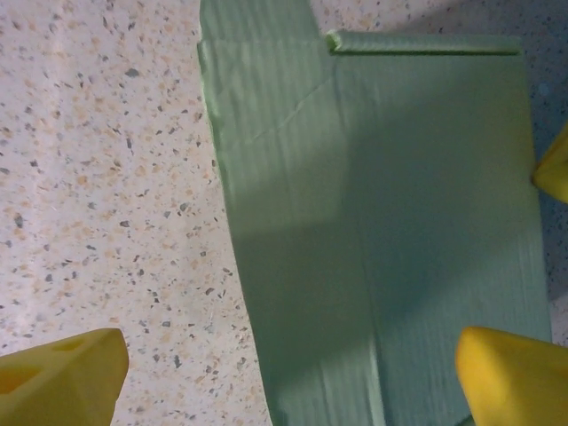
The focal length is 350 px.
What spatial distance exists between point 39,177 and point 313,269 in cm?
11.2

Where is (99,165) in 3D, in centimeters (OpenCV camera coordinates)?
(-7.5, -2.1, 14.0)

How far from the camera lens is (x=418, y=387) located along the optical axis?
0.14 meters

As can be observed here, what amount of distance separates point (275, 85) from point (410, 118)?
0.05m

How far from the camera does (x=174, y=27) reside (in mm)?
145

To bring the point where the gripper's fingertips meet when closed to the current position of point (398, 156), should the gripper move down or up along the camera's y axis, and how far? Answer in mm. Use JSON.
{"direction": "up", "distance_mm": 57}

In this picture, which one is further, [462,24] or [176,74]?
[462,24]

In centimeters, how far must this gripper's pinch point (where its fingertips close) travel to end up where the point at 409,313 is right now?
6.2

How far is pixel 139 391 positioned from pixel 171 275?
0.05 metres

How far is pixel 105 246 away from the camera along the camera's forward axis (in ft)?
0.47

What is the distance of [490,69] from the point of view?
0.464 feet

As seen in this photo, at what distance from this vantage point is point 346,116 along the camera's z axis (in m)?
0.12

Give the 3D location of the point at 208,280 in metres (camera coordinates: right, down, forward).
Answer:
(-0.034, 0.029, 0.155)

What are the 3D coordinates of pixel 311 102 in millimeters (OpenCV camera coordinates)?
(9, -39, 117)

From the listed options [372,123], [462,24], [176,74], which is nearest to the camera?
[372,123]

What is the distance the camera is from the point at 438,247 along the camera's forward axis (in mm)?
136

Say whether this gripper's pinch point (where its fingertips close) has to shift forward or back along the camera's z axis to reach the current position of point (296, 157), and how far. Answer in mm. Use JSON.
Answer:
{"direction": "forward", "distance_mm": 24}

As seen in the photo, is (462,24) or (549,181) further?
(462,24)

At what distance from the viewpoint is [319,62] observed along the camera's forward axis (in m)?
0.12

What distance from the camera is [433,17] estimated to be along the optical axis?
0.18m

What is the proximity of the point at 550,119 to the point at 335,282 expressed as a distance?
0.18m

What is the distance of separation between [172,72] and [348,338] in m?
0.13

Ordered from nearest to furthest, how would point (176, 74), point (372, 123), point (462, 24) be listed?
point (372, 123)
point (176, 74)
point (462, 24)

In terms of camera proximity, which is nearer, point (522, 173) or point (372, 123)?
point (372, 123)

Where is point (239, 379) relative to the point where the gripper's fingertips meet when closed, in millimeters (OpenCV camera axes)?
(-23, 41, 68)

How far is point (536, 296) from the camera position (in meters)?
0.16

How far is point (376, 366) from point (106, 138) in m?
0.14
